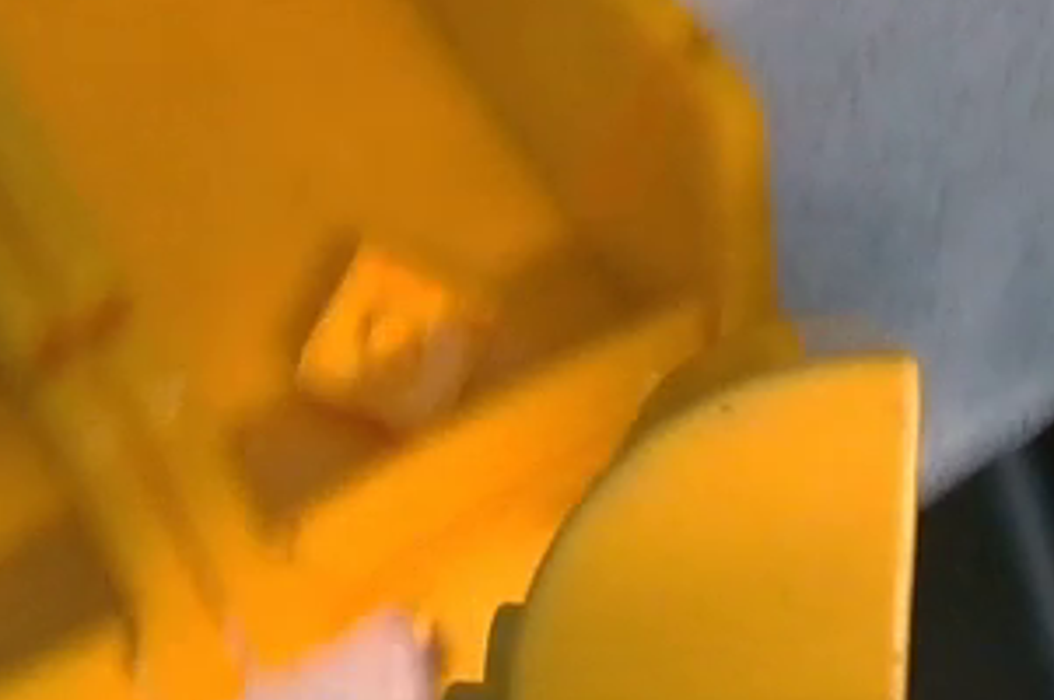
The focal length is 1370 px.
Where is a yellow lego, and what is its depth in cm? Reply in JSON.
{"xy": [397, 330], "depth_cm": 28.4}
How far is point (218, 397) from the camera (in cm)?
27.9
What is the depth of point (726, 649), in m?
0.07
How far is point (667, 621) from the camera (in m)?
0.07
